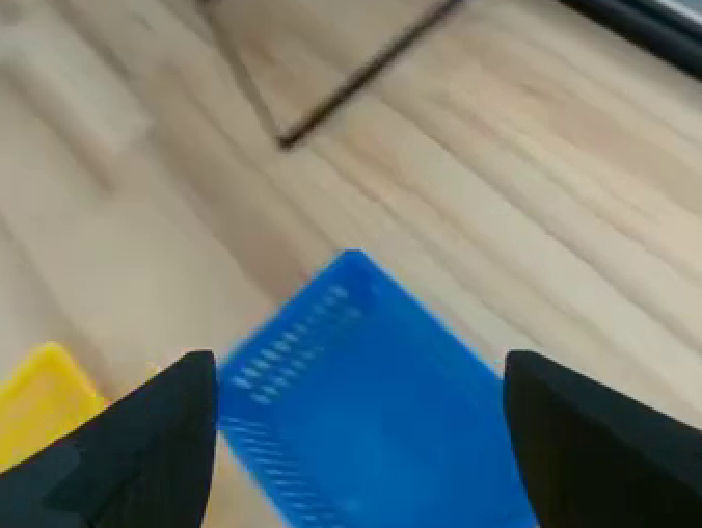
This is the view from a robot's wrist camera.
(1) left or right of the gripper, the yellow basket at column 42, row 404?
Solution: left
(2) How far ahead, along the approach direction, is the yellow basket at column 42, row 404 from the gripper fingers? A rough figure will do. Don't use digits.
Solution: ten inches
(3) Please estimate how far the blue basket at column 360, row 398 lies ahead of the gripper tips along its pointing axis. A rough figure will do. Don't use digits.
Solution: nine inches
